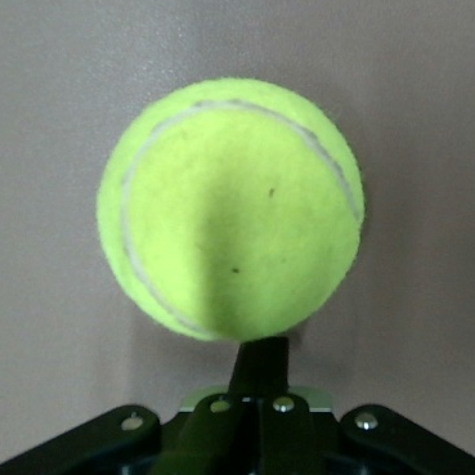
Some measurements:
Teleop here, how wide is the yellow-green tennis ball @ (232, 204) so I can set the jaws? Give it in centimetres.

6.1

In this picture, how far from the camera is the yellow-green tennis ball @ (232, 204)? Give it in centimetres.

10.2

